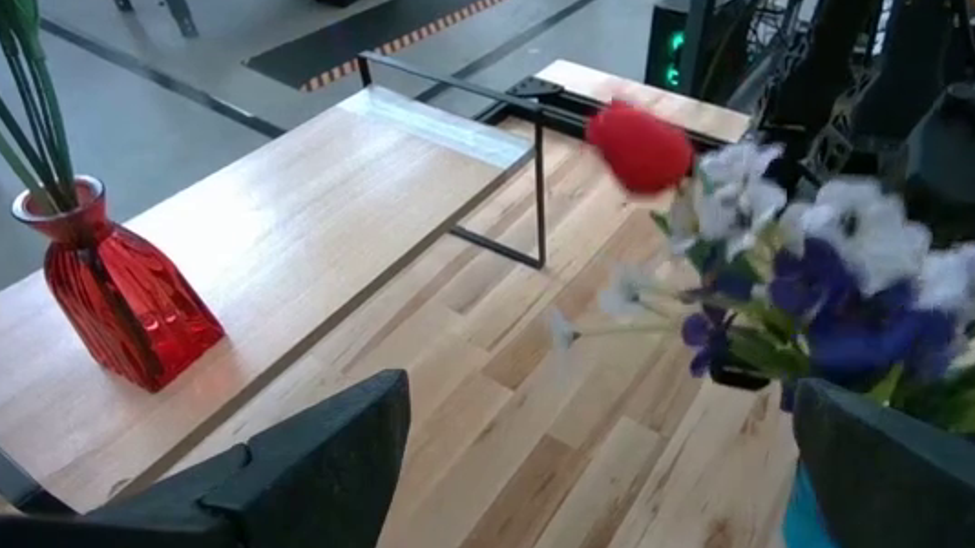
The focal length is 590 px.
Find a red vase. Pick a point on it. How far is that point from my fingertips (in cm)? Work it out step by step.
Where the fingertips would meet: at (612, 406), depth: about 11.0 cm
Red vase: at (145, 324), depth: about 31.3 cm
Forward = object depth - fingertip depth = 31.3 - 11.0 = 20.3 cm
Right of the fingertips: about -23.0 cm
Down from the fingertips: about -0.7 cm
Distance = sqrt(forward^2 + right^2 + down^2) = sqrt(20.3^2 + (-23.0)^2 + (-0.7)^2) = 30.7 cm
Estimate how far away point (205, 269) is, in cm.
39.4
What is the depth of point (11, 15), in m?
0.249
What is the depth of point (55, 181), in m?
0.273
